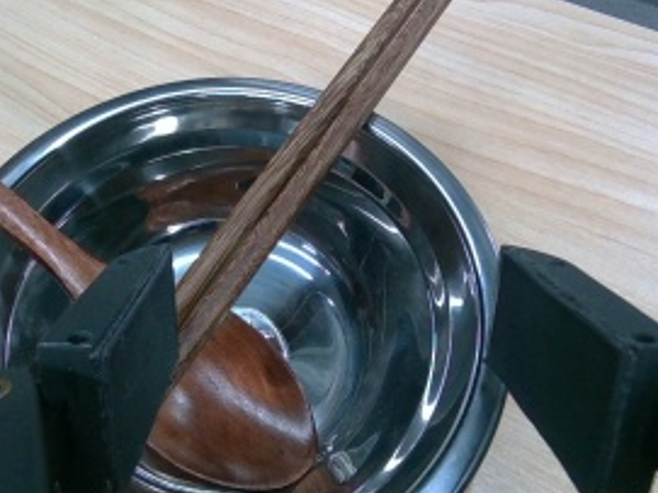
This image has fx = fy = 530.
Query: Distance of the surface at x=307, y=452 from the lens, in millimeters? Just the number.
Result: 136
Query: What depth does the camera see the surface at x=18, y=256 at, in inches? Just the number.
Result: 5
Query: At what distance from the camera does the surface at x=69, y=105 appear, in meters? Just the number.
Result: 0.21
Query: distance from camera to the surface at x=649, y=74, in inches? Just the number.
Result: 10
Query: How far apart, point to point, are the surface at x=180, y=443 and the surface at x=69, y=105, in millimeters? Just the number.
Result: 159
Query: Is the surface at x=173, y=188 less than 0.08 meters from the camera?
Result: No
